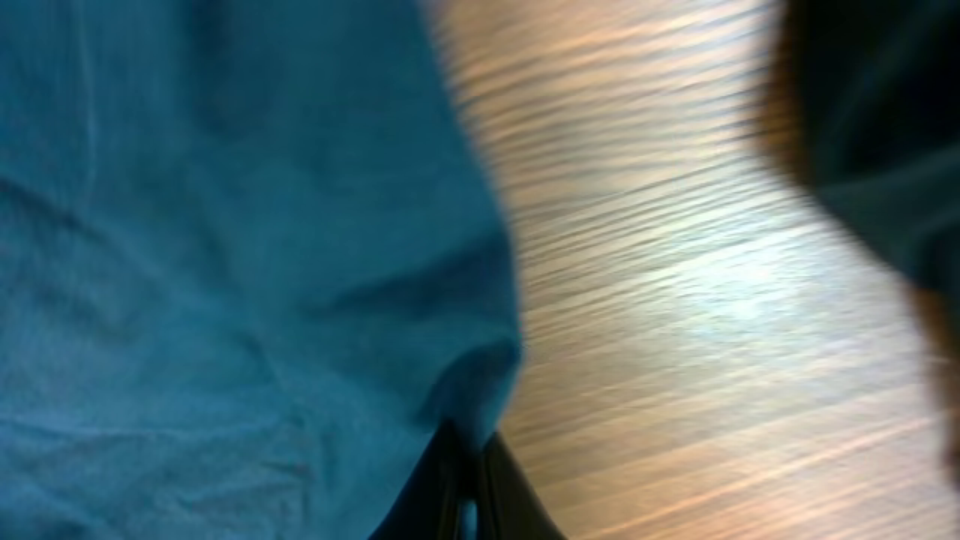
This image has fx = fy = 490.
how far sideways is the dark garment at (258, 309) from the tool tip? left by 0.053 m
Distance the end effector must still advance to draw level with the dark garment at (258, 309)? 0.031 m
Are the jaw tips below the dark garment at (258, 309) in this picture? yes
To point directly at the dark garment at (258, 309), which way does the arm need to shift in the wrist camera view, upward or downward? up
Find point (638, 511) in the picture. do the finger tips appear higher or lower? higher
